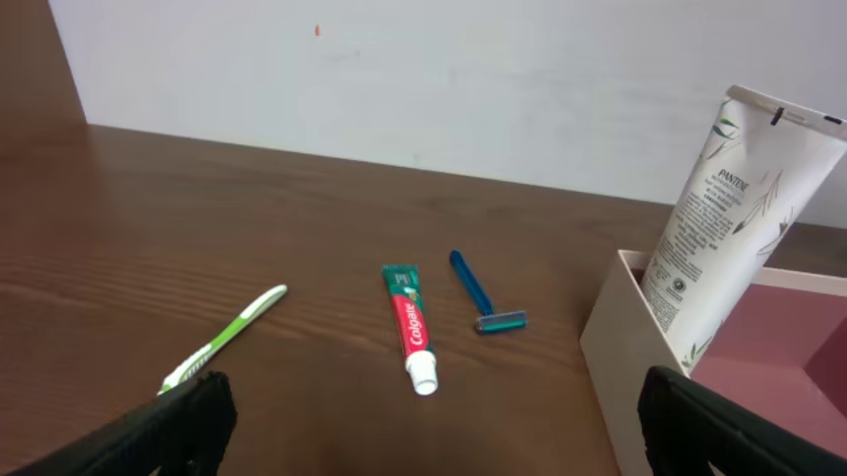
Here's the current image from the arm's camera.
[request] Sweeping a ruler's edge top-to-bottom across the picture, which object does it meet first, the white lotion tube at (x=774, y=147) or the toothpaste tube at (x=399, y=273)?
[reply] the white lotion tube
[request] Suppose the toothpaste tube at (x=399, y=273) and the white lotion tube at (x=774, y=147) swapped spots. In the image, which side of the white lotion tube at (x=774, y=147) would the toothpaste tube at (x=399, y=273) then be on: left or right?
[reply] right
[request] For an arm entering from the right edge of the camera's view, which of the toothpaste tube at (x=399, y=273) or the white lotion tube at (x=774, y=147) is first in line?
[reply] the white lotion tube
